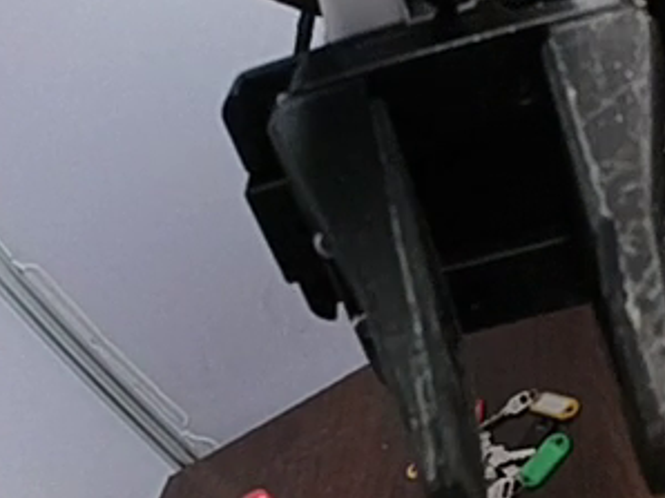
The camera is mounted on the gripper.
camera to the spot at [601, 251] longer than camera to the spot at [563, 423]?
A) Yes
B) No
B
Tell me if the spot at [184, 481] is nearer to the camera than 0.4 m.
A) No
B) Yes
A
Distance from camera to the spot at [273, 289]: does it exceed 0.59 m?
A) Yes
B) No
A
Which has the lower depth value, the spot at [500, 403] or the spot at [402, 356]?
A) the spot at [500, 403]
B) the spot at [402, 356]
B
